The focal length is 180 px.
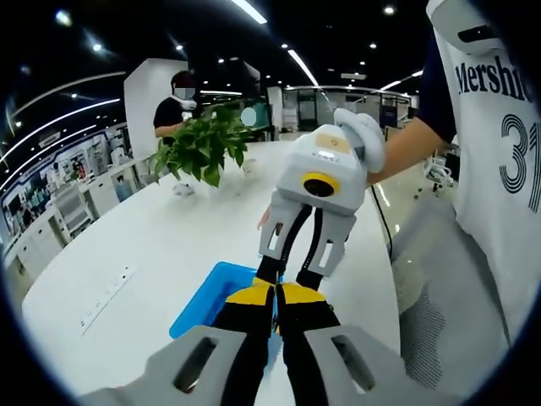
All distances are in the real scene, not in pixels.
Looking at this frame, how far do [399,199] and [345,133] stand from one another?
261.8 centimetres

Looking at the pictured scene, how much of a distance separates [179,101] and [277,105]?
5.454 metres

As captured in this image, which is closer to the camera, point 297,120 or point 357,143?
point 357,143

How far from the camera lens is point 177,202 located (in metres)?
0.661

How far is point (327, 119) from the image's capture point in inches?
222.01

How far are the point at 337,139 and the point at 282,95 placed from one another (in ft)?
22.032

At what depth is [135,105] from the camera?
2340 mm

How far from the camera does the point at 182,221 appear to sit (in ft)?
1.748

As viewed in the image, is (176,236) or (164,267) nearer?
(164,267)

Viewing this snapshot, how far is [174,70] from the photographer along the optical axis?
253.3cm

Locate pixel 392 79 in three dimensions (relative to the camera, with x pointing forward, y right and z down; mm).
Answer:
(3662, 3768, -3960)

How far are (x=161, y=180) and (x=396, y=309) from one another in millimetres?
1262

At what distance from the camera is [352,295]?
0.880 ft

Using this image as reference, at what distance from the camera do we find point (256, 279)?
151mm

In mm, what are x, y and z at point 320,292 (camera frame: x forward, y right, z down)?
(287, 85, 159)

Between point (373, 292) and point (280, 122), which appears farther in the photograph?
point (280, 122)

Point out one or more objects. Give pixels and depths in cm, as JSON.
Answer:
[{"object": "container", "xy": [207, 296], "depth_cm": 26.0}, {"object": "person", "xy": [177, 106], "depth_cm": 117.2}, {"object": "potted plant", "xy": [204, 144], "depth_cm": 50.3}]

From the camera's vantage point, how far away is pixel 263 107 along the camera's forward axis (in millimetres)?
1647
